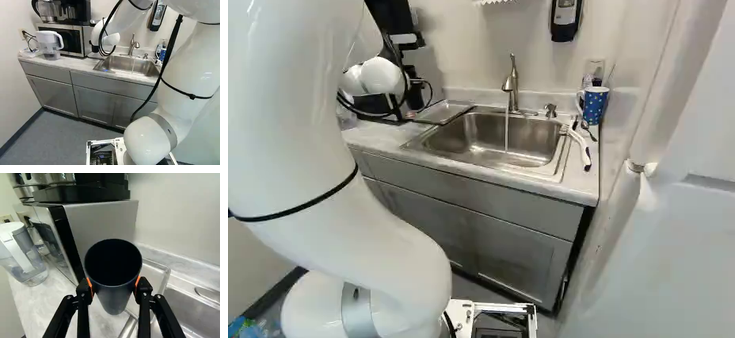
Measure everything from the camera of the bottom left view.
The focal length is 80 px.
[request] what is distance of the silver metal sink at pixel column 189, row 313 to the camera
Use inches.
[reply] 14.2 in.
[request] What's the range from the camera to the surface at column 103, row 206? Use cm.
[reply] 22.6 cm.
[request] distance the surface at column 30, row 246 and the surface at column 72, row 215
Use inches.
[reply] 10.6 in.
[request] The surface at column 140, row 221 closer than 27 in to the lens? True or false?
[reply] True.
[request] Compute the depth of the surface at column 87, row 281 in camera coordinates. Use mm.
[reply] 132 mm.
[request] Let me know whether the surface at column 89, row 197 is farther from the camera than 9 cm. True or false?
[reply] True.
